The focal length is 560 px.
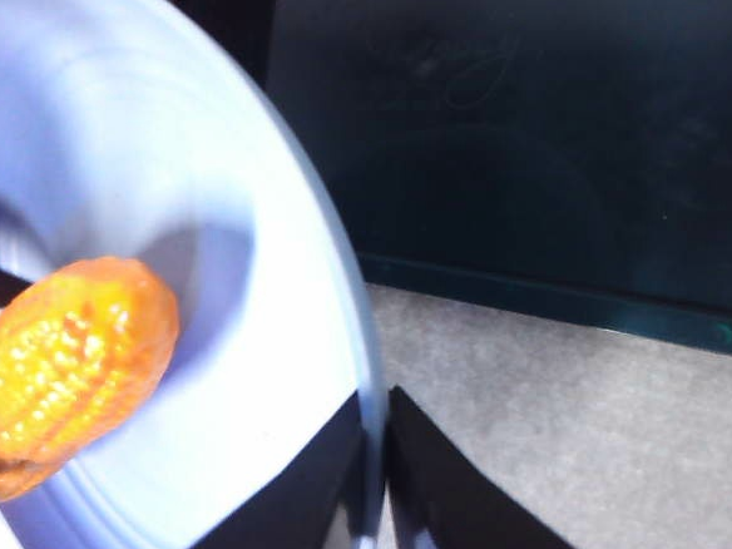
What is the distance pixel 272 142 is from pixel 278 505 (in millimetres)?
58

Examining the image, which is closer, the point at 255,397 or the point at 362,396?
the point at 362,396

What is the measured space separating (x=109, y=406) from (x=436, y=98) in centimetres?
13.9

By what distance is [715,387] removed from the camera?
0.16m

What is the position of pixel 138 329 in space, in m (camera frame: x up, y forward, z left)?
(-0.013, 0.138, 0.055)

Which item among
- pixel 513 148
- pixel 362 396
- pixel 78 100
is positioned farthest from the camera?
pixel 513 148

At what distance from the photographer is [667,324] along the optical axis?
158mm

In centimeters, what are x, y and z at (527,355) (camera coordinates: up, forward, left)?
(-2.7, 18.7, -5.3)

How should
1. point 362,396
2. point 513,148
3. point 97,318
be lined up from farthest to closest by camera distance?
1. point 513,148
2. point 97,318
3. point 362,396

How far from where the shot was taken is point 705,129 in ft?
0.50

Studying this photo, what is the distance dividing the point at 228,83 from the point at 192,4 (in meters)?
0.19

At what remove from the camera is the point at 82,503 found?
19.1 cm

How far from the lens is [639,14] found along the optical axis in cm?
15.8

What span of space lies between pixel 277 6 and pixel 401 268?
0.402ft

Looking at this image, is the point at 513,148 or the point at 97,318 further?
the point at 513,148

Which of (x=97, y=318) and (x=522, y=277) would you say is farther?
(x=522, y=277)

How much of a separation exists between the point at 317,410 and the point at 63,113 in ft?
0.36

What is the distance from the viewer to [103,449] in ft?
0.61

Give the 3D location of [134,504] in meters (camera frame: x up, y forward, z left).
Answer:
(-0.072, 0.181, 0.073)

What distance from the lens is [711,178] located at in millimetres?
151

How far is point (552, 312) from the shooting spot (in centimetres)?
17.7

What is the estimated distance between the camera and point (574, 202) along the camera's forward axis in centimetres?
17.2

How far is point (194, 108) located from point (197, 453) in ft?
0.31
